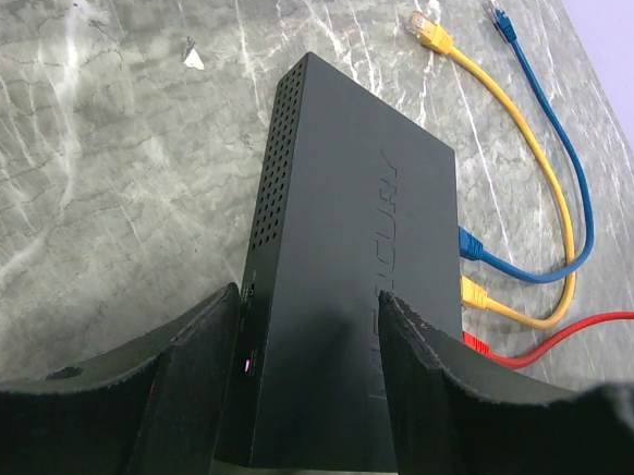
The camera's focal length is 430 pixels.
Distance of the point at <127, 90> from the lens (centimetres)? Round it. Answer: I'd estimate 15 centimetres.
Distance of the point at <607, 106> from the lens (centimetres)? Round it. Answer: I'd estimate 56 centimetres.
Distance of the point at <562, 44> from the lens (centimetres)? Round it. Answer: I'd estimate 51 centimetres.
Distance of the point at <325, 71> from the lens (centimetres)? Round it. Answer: I'd estimate 18 centimetres.
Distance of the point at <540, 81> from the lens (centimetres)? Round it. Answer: I'd estimate 43 centimetres.
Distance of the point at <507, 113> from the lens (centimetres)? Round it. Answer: I'd estimate 35 centimetres.
